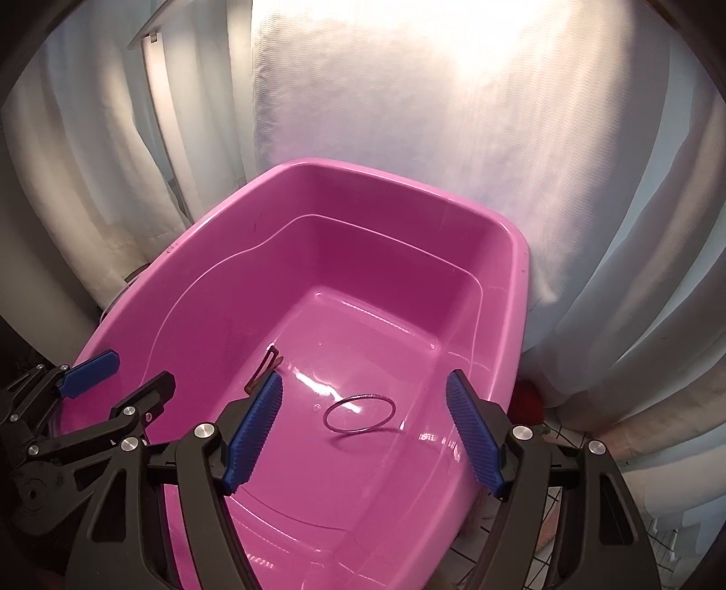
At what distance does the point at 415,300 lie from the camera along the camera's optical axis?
318 mm

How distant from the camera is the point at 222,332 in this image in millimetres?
259

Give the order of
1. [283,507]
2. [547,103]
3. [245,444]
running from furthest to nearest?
[283,507]
[547,103]
[245,444]

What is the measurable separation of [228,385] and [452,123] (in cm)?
36.5

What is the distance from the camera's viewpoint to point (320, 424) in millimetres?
284

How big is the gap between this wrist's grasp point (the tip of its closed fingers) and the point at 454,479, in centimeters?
6.0

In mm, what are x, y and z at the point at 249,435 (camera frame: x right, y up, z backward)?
(-37, -41, -78)

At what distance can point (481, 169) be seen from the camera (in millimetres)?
206

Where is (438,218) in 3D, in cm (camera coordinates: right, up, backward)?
(6.5, 8.1, -23.4)

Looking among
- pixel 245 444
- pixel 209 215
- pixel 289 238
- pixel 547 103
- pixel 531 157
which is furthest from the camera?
pixel 289 238

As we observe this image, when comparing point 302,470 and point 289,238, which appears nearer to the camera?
point 302,470

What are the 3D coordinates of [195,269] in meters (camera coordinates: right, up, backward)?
(-0.142, 0.034, -0.202)

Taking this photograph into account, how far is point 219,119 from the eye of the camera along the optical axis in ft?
1.103

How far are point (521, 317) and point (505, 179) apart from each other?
0.116 m

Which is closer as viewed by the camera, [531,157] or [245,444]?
[245,444]

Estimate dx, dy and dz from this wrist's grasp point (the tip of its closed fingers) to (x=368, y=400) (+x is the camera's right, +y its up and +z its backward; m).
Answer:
(0.003, -0.064, -0.173)

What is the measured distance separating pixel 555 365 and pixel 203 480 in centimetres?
30.6

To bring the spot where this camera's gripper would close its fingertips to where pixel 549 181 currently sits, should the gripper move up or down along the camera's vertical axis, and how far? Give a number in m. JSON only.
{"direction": "up", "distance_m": 0.120}

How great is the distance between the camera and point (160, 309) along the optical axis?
0.181 m

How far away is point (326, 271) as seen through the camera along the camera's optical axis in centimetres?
35.8

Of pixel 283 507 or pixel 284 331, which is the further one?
pixel 284 331

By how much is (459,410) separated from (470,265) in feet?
0.594

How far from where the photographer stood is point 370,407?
29.8cm

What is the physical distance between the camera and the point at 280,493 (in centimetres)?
23.7

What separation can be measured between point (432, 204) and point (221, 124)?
15.26 inches

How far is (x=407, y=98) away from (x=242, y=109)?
0.239 meters

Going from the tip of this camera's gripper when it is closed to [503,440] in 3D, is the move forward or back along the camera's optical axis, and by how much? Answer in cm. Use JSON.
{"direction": "back", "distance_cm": 5.9}
